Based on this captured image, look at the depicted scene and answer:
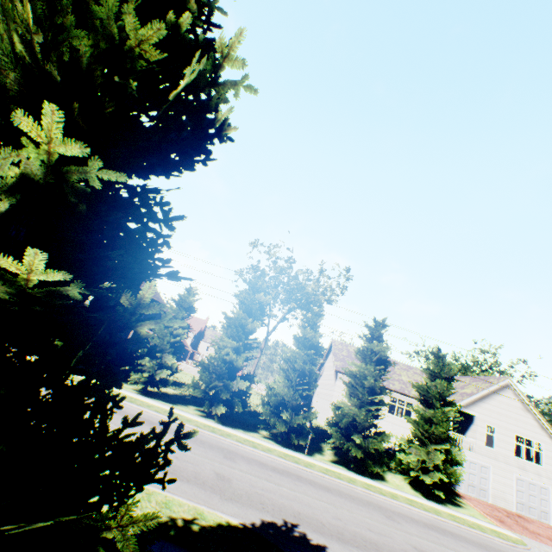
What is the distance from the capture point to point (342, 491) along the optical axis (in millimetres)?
14430

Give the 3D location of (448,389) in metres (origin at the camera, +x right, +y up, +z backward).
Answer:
(13.43, -8.85, -21.55)

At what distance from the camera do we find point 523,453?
25859 millimetres

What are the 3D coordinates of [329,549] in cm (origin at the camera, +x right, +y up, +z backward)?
(159, -808, -814)

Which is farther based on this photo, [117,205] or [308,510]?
[308,510]

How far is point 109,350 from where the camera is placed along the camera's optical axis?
3.92 metres

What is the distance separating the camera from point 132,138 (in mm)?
3338

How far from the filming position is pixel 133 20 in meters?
2.31

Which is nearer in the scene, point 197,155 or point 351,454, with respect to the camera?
point 197,155

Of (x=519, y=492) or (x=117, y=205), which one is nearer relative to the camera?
(x=117, y=205)

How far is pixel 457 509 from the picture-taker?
19391mm

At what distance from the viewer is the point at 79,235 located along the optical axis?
116 inches

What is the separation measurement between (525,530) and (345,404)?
1524 centimetres

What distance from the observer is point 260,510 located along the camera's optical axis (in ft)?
29.8

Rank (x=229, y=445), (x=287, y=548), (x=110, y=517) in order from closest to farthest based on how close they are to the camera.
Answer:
(x=110, y=517) → (x=287, y=548) → (x=229, y=445)

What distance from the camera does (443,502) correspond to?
19906 millimetres

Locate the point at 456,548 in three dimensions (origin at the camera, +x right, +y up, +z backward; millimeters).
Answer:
(7872, -11854, -12023)

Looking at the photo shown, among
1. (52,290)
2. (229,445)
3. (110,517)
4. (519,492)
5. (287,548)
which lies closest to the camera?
(52,290)

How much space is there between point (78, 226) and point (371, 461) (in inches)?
895

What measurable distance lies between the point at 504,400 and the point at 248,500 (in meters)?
30.0

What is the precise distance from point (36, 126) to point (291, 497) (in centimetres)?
1376

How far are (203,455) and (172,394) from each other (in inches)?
525

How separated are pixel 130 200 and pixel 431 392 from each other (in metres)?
25.7
